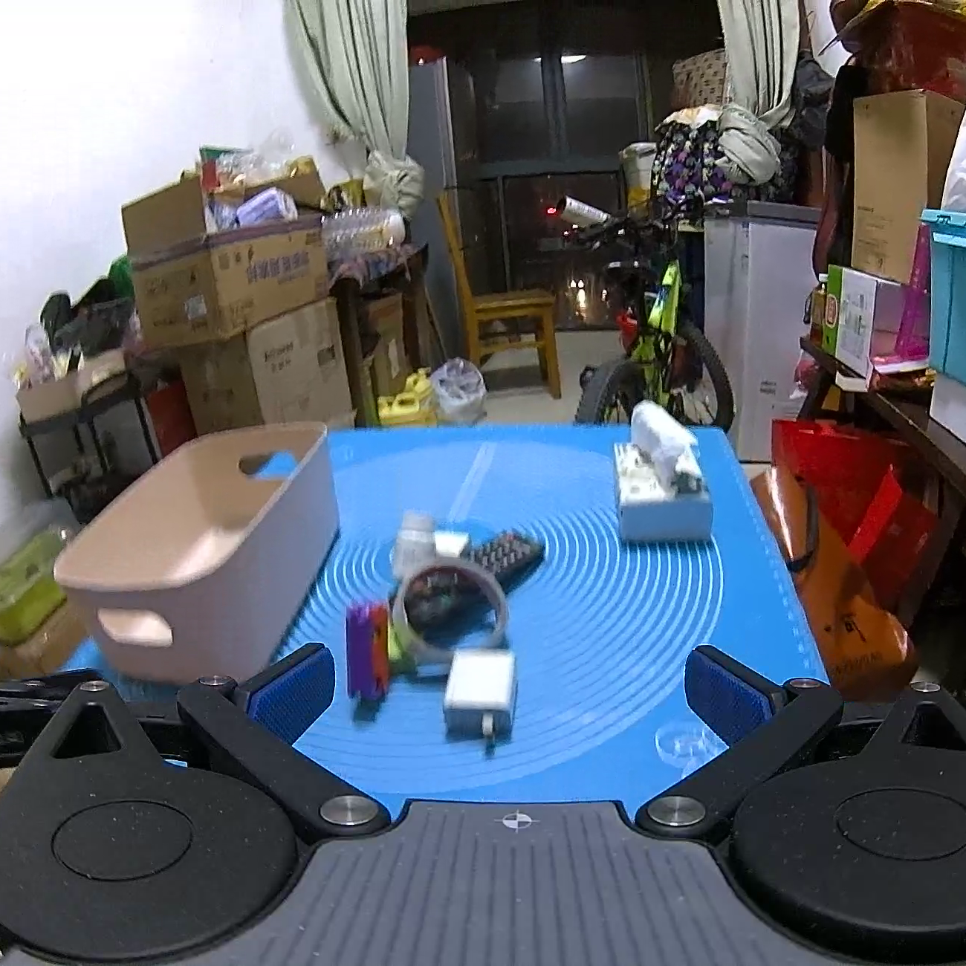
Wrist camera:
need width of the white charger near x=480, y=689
47 millimeters
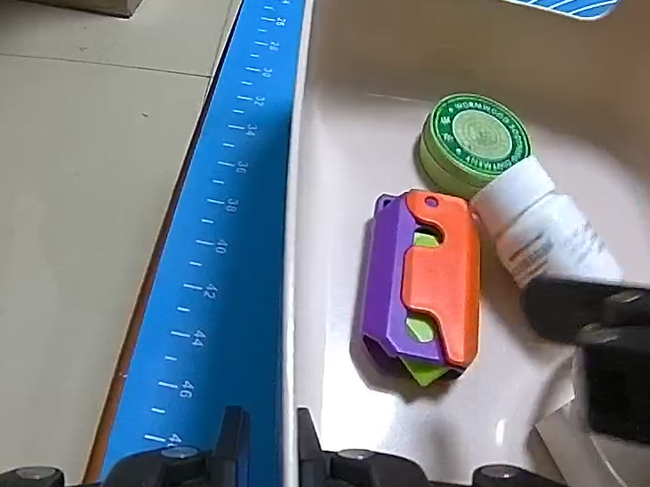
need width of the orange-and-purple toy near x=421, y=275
42 millimeters
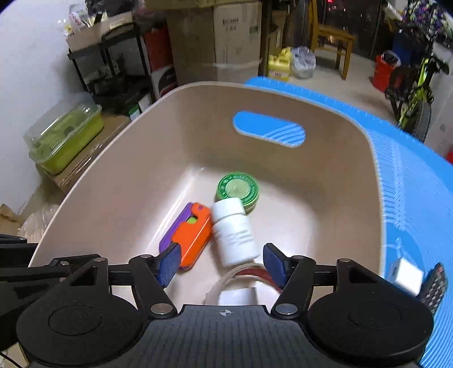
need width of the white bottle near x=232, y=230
35 millimeters
